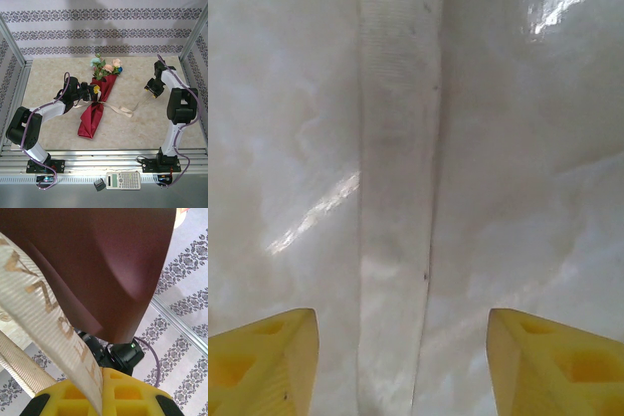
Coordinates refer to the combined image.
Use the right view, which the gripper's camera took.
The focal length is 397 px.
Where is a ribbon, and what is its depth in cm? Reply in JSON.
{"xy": [400, 134], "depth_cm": 12.4}
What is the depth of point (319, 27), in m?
0.12
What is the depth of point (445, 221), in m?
0.13
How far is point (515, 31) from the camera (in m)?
0.11
